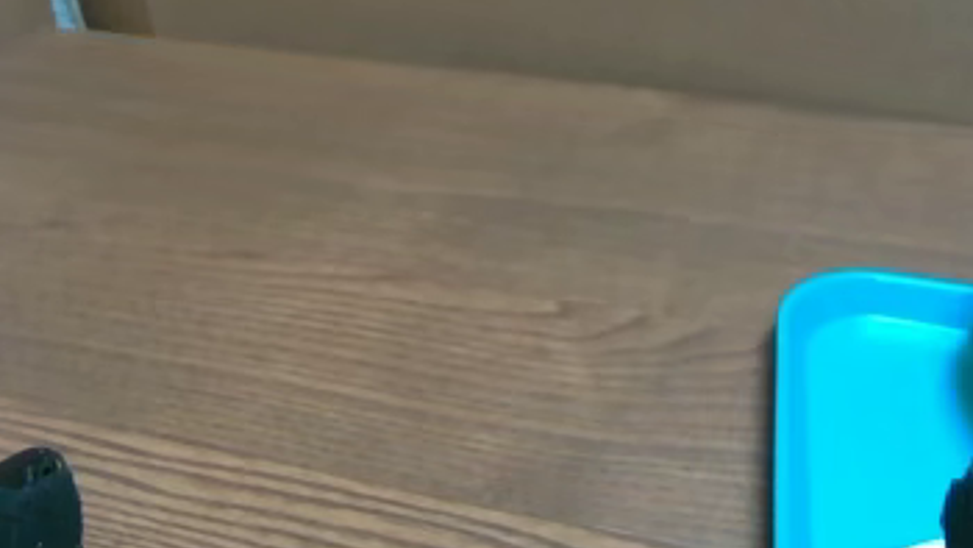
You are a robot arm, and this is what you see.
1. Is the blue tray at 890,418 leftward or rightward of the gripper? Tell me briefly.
Compared with the jaws, the blue tray at 890,418 is off to the right.
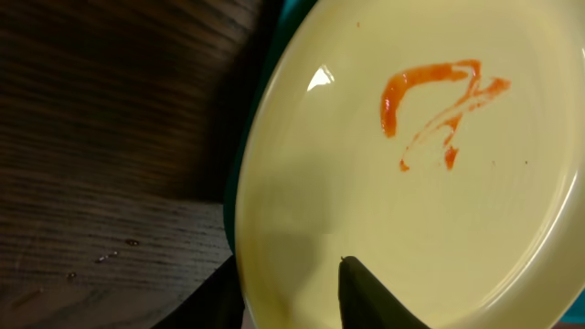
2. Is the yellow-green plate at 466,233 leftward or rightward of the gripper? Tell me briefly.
Compared with the jaws, the yellow-green plate at 466,233 is off to the right.
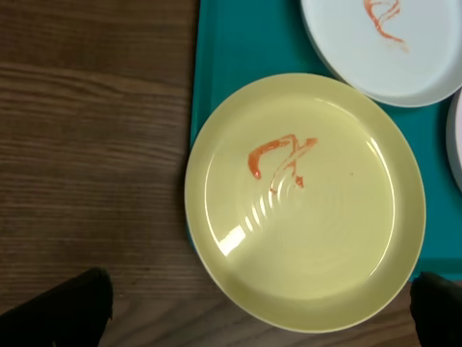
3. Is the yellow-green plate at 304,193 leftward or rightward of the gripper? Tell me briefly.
Compared with the jaws, the yellow-green plate at 304,193 is off to the right.
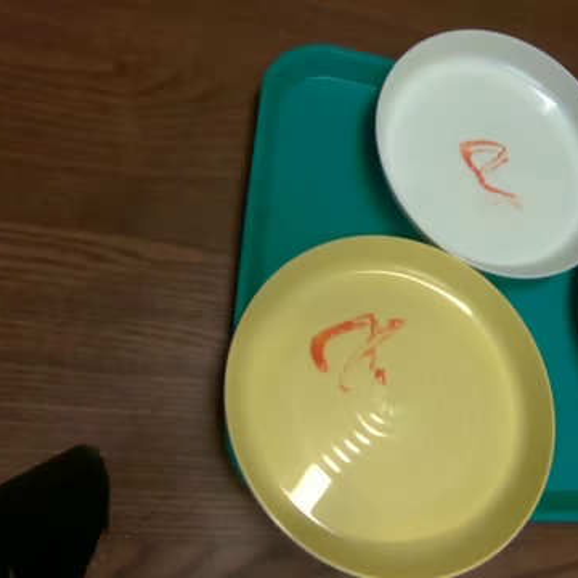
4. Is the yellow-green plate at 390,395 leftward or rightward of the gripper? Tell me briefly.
Compared with the jaws, the yellow-green plate at 390,395 is off to the right.
